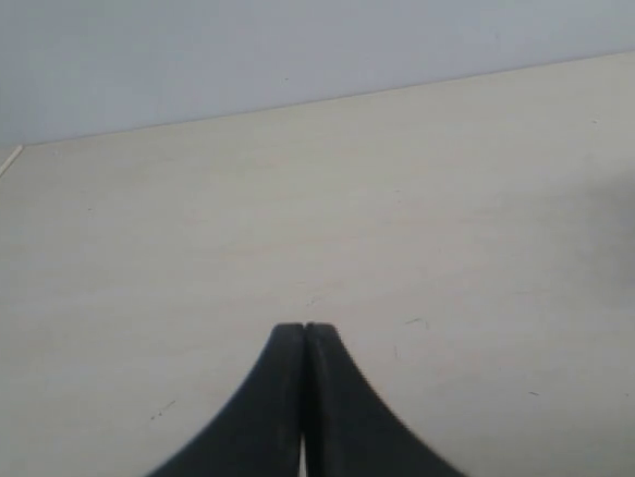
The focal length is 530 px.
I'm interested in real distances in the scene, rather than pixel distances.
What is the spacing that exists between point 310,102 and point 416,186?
0.240 metres

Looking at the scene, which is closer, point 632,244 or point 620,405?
point 620,405

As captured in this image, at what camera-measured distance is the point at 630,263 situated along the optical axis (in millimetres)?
372

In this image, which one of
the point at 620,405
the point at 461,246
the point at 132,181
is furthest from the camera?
the point at 132,181

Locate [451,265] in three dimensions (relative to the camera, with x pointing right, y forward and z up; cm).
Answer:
(9.7, 39.4, -1.9)

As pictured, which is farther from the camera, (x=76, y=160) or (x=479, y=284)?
(x=76, y=160)

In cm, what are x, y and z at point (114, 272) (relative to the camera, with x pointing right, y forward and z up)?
(-16.8, 44.4, -2.8)

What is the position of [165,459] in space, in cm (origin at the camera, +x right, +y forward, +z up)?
(-8.5, 30.3, -12.2)

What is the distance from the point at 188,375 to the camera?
347 millimetres

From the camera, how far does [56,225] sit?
1.691 ft

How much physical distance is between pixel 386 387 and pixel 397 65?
438 millimetres

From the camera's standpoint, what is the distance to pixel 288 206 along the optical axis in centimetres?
48.6

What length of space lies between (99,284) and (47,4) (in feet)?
1.127

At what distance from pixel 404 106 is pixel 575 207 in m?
0.251

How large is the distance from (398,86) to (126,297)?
0.416 metres

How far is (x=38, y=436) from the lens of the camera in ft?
1.070

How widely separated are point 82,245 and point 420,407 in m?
0.335

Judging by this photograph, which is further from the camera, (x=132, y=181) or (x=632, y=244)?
(x=132, y=181)

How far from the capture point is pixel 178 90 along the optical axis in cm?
64.5

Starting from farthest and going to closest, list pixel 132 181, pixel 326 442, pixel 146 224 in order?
pixel 132 181 → pixel 146 224 → pixel 326 442

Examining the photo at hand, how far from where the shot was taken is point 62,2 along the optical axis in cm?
57.2

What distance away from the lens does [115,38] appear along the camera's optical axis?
600 mm

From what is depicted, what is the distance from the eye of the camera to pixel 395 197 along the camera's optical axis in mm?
472
